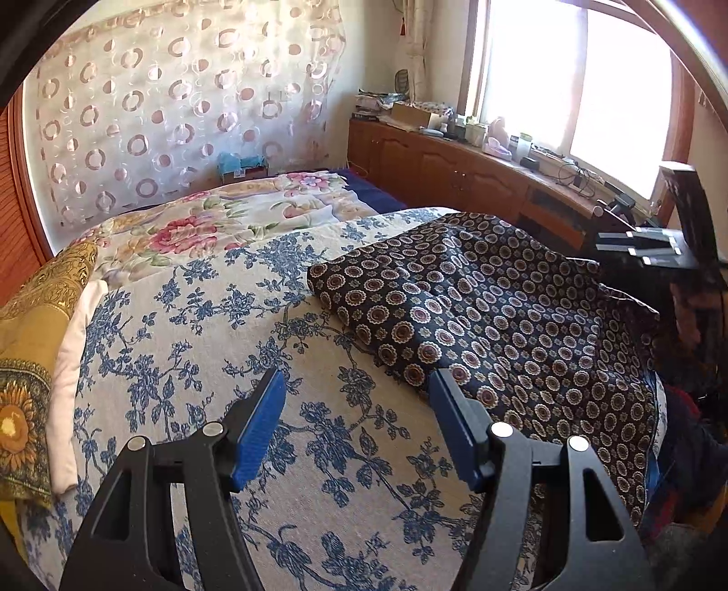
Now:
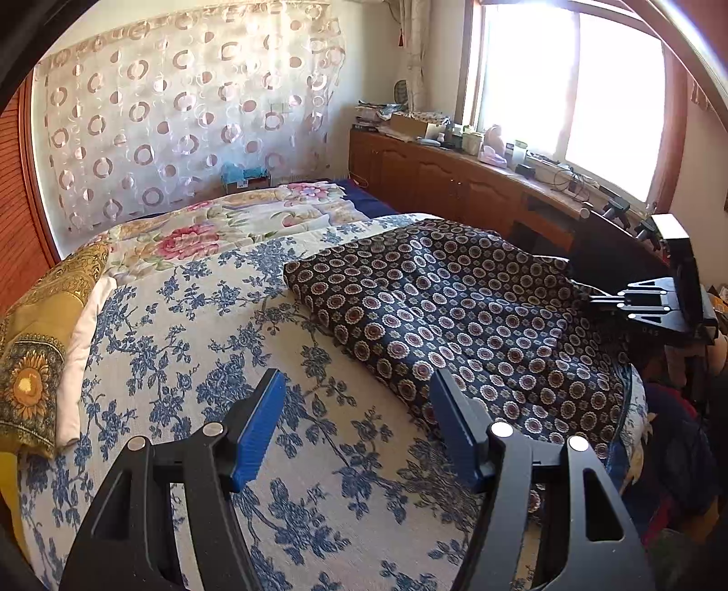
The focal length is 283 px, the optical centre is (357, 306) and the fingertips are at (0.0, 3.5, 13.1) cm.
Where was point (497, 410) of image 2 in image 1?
[552, 431]
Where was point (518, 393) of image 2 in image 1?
[566, 409]
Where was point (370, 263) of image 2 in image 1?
[405, 266]
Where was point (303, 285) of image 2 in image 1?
[335, 293]
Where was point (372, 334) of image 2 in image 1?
[428, 357]
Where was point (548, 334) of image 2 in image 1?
[586, 341]
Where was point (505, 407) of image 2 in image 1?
[559, 427]
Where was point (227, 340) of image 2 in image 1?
[245, 361]
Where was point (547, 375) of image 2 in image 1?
[590, 388]
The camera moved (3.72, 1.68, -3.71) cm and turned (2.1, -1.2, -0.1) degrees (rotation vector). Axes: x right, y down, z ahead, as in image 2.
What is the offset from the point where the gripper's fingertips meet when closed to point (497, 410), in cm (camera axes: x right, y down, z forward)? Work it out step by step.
In image 1: (552, 431)
Lens distortion: too large to triangulate
Depth ≈ 18.3 cm
Right of the camera ≈ 10.6 cm
Down from the camera ≈ 7.9 cm
From the fingertips = (right, down, depth) - fingertips = (10.6, 7.9, 18.3) - (0.0, 3.5, 13.1) = (10.6, 4.4, 5.2) cm
Between the fingers? no
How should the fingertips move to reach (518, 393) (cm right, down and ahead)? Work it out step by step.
In image 1: (566, 409)
Lens distortion: too large to triangulate
Depth ≈ 19.7 cm
Right of the camera ≈ 13.2 cm
Down from the camera ≈ 7.2 cm
From the fingertips = (right, down, depth) - fingertips = (13.2, 7.2, 19.7) - (0.0, 3.5, 13.1) = (13.2, 3.7, 6.6) cm
Between the fingers? no
